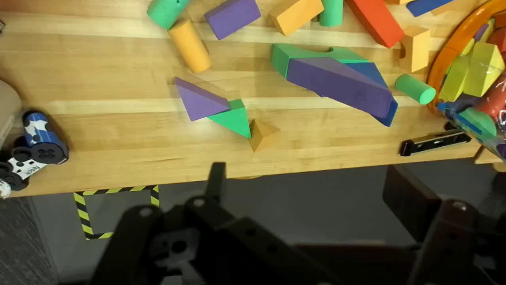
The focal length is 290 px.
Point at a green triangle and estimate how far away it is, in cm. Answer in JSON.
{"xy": [235, 119], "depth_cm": 53.1}
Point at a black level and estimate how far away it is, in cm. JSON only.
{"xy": [435, 142], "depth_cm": 74.6}
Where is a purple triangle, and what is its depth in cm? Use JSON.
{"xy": [199, 99], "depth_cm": 49.5}
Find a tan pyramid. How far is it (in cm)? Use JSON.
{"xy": [261, 134], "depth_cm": 53.8}
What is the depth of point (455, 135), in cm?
75.0
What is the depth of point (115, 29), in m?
0.432
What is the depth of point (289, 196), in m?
2.050
